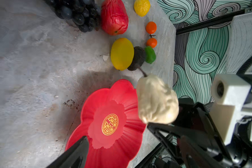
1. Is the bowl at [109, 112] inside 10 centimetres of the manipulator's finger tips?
no
